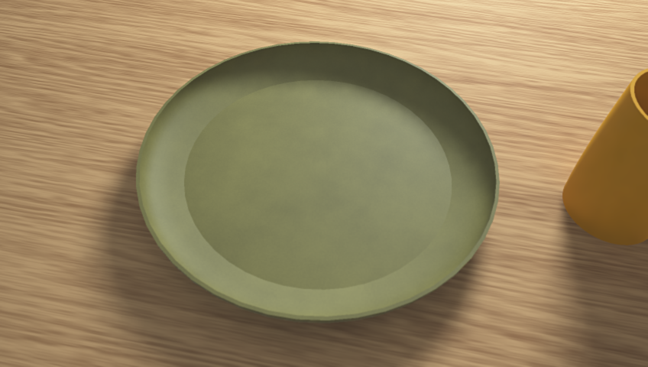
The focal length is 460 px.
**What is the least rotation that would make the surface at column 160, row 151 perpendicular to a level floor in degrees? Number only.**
56

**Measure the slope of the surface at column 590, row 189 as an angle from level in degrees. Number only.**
87

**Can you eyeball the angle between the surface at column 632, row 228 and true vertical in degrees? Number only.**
4

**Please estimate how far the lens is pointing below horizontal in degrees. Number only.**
52

